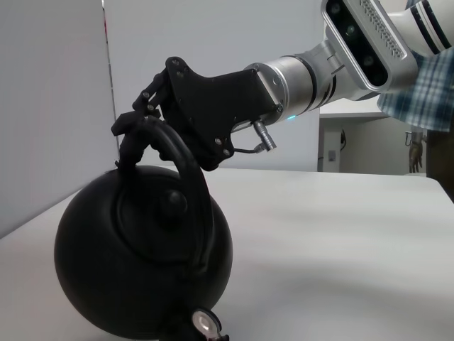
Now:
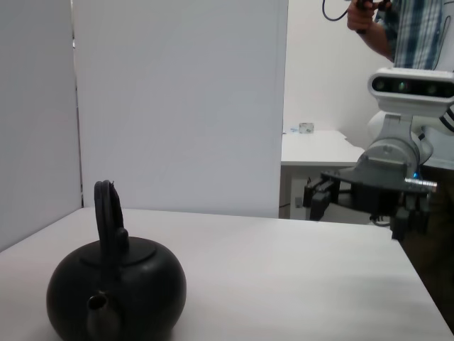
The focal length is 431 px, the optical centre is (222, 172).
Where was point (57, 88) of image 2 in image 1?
[90, 44]
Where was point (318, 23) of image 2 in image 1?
out of view
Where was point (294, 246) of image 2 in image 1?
[337, 199]
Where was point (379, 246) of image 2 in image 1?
[426, 197]
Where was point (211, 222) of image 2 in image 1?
[249, 177]
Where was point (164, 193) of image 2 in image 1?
hidden
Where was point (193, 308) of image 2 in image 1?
[239, 261]
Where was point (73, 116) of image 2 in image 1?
[107, 73]
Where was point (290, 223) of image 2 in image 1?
[331, 176]
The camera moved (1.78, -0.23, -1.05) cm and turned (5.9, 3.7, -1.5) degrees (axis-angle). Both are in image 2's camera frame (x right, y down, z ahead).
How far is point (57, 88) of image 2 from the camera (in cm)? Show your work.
Same point in image 1: (90, 44)
Lens distortion: small
With the camera's turn undone = (90, 44) rotated by (-5.9, -3.7, 1.5) degrees = (66, 85)
Parallax in x = 66 - 57 = 9 px, too small to triangulate
Depth by eye ≈ 77.9 cm
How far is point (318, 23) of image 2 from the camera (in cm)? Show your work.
Same point in image 1: out of view, so can't triangulate
Depth by eye ≈ 243.2 cm
